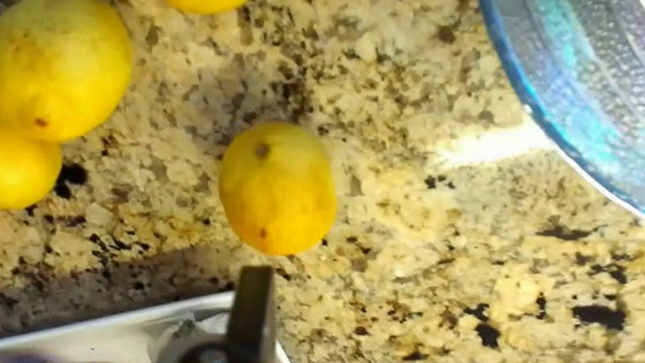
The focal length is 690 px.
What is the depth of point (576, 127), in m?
0.23
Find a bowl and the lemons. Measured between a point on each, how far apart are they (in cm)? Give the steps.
Bowl: pixel (579, 82), depth ≈ 24.1 cm
Lemons: pixel (278, 187), depth ≈ 31.8 cm
Difference across the image ≈ 11.5 cm
Depth difference = 31.8 − 24.1 = 7.7 cm
Distance = √(difference across the image² + depth difference²) = √(11.5² + 7.7²) = 13.8 cm
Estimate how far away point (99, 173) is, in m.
0.39
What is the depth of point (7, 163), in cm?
33.4
